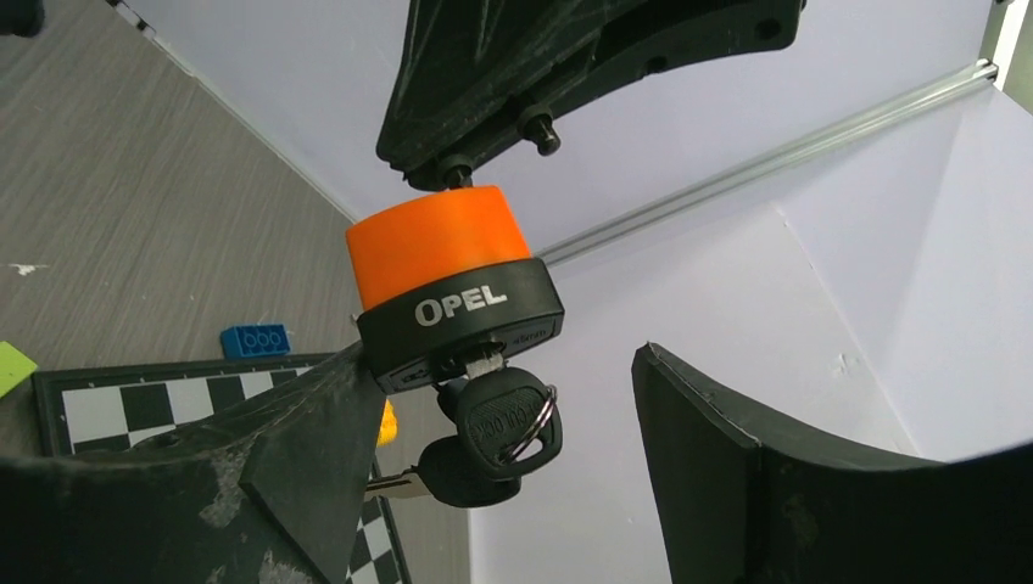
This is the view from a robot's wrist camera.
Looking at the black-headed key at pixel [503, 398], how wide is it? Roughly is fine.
22 mm
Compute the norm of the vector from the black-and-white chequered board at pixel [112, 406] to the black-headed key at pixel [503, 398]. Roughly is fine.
397 mm
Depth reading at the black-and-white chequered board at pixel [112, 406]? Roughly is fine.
378 mm
